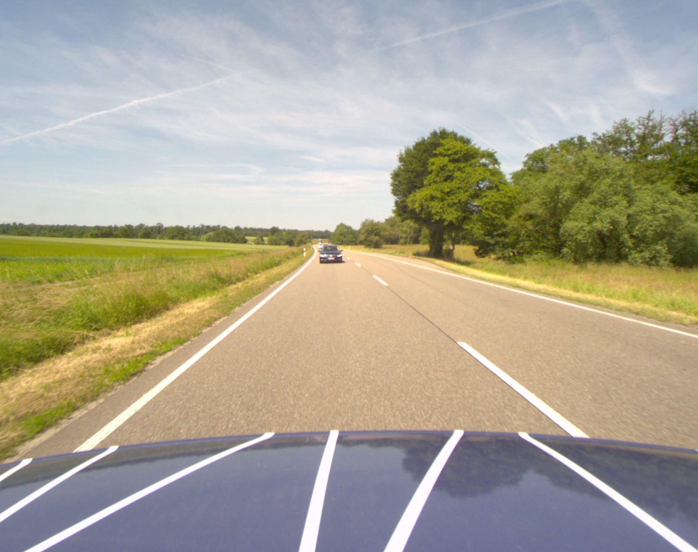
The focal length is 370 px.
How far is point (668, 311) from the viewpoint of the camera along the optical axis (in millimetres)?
9589

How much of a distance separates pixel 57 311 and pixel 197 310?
130 inches

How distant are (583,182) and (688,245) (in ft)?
32.7

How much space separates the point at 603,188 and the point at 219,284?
3361 cm

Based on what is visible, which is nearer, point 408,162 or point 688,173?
point 408,162

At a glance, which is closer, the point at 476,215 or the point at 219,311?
the point at 219,311

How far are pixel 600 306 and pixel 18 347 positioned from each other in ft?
39.0

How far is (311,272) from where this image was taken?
2136cm

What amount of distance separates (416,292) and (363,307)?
318 cm

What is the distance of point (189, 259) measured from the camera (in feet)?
97.7

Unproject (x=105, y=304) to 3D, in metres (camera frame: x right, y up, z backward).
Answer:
(-5.00, -0.57, -7.42)

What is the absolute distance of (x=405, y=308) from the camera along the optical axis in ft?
30.5

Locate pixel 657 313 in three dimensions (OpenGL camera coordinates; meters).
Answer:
(7.79, -0.90, -9.72)

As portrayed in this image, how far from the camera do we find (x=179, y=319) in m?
8.41

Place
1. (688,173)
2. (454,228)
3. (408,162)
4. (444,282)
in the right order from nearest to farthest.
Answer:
(444,282) → (454,228) → (408,162) → (688,173)

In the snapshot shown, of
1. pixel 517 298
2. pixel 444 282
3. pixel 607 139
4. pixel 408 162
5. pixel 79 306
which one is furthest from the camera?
pixel 607 139

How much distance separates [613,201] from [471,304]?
31809mm

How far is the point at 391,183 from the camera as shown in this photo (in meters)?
40.4

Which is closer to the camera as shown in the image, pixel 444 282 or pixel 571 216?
pixel 444 282

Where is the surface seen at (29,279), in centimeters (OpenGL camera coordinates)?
(-1345, -10, -1501)

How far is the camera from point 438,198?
1270 inches

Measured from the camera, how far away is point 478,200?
3073cm

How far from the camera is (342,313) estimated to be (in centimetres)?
888
